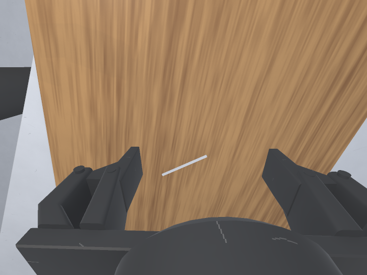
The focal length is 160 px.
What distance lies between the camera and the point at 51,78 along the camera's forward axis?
17.5 centimetres

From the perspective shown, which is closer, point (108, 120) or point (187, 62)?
point (187, 62)

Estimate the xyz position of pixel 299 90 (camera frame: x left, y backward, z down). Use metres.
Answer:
(-0.125, -0.175, -0.051)

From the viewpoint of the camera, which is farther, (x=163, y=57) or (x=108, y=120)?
(x=108, y=120)

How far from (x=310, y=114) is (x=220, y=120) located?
0.340 feet

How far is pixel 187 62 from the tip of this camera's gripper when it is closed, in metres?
0.112

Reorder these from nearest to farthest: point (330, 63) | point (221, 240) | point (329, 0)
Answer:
1. point (221, 240)
2. point (329, 0)
3. point (330, 63)

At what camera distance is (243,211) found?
0.817 ft

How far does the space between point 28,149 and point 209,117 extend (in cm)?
24.0

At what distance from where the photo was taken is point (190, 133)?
0.649 feet

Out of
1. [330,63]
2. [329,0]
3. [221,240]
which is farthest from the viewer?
[330,63]

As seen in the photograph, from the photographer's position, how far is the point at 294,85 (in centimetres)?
17.3

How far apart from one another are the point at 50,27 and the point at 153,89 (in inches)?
4.39

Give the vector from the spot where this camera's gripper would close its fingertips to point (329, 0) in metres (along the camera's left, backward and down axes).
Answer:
(-0.117, -0.040, -0.138)

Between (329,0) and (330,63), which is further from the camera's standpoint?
(330,63)

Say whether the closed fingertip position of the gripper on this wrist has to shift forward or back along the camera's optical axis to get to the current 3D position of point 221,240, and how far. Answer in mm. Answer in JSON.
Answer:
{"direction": "back", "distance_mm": 74}

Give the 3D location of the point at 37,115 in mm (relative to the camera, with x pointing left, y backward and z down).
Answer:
(176, -195, -27)

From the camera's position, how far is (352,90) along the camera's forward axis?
17.4 cm

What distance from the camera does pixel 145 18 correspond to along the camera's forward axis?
0.152 m

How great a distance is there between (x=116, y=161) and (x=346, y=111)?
0.282 metres

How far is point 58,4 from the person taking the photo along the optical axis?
0.148 metres

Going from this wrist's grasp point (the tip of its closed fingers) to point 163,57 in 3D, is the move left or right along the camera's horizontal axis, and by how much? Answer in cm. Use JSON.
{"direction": "left", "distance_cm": 3.3}

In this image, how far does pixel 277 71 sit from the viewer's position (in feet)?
0.551

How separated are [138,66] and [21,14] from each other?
39.79 inches

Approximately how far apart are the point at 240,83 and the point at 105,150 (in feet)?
0.599

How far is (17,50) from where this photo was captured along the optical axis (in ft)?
2.603

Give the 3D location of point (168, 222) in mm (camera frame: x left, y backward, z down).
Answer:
(24, -262, 138)
